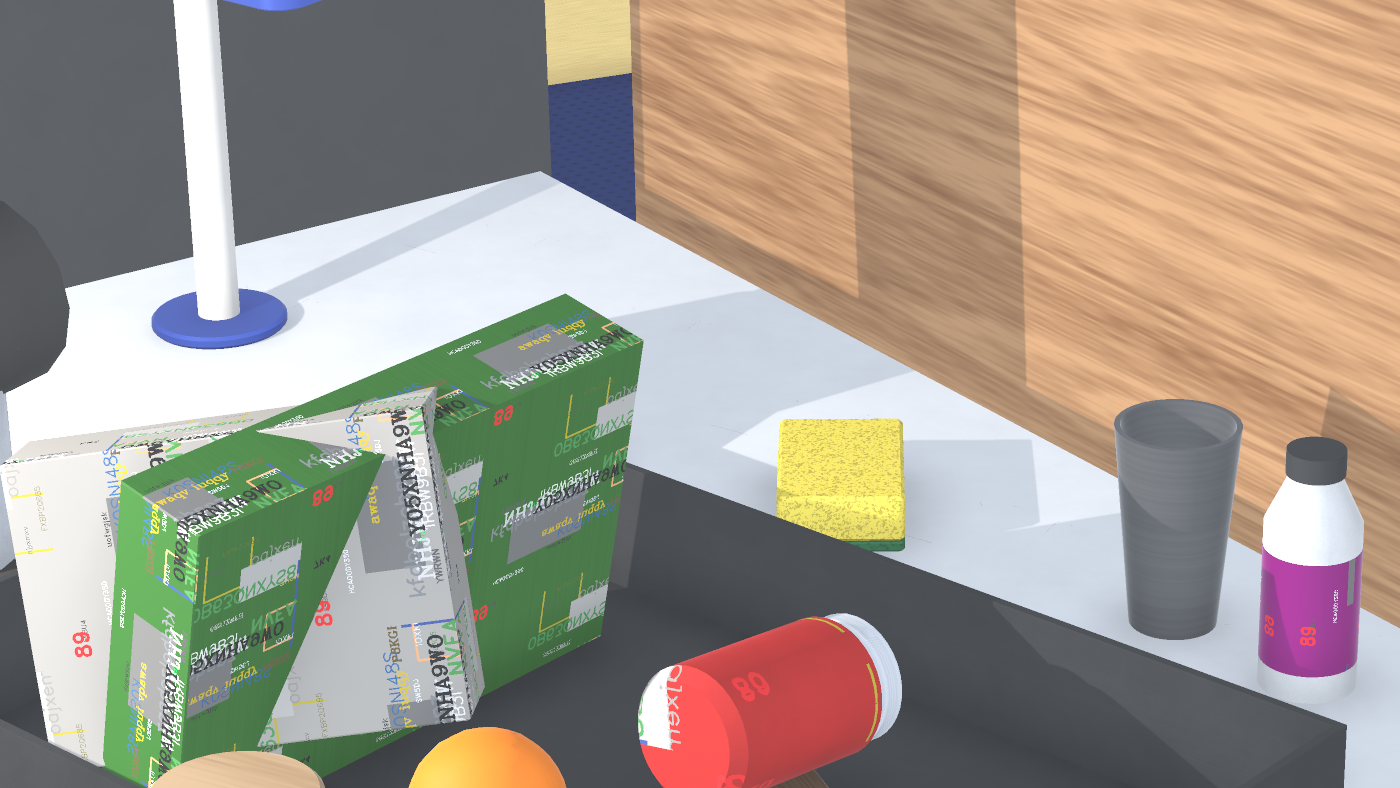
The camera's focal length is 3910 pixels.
> camera to the box at 292,510 distance pls
Report lengths in m.
About 1.79 meters from the camera.
> Between the bottle at 1311,578 and point 702,358, which is further from where the shot was taken?
Point 702,358 lies farther out.
> Based on this photo, what's the distance between the cup at 1175,511 and the bottle at 1311,578 (m)?
approx 0.09 meters
> does the cup at 1175,511 exceed 1.2 meters in distance from the camera
True or false?
True.
> how far between the box at 292,510 and point 1254,592
Report lengths in m.
roughly 0.56 meters
> Checking: how far is the sponge at 844,479 from my camera right now (m)?
Roughly 2.14 meters.
> How far does the camera sit from point 997,634 (m)?
I'd estimate 1.91 meters.
> What distance separates point 1254,592 from the camera (m)?
I'd say 2.08 meters.
